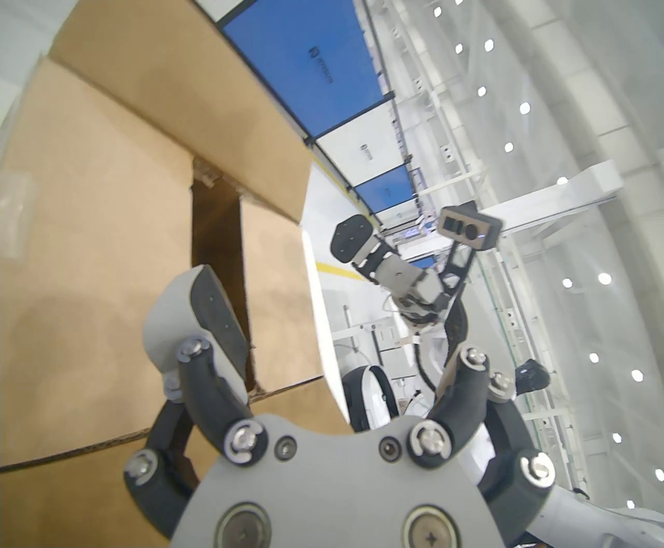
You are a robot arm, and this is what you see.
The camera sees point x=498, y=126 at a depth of 658 cm.
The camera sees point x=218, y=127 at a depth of 23 cm.
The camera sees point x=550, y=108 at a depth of 560 cm.
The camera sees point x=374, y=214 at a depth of 579 cm.
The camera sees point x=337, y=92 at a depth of 250 cm.
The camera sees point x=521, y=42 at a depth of 551 cm.
